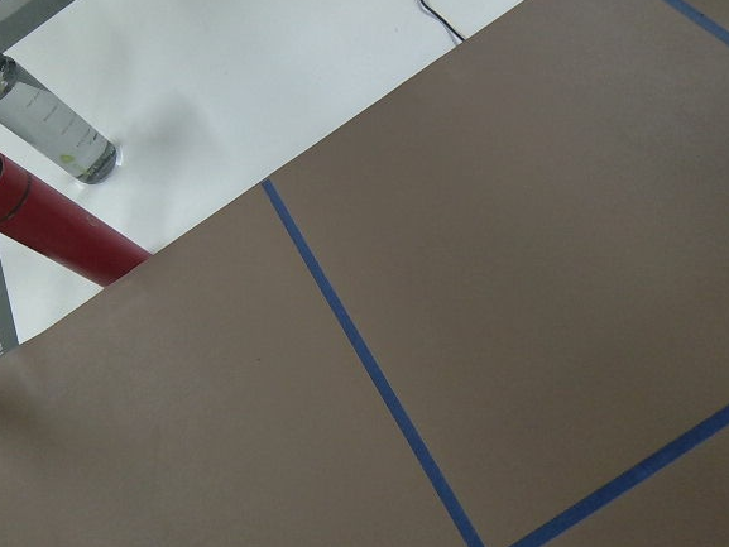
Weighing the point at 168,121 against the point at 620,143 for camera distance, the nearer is the point at 620,143.
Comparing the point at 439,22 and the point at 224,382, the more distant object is the point at 439,22.
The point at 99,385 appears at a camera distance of 0.555 m.
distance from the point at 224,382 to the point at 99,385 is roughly 0.134 m
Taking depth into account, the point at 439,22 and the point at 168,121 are 0.389 m apart.
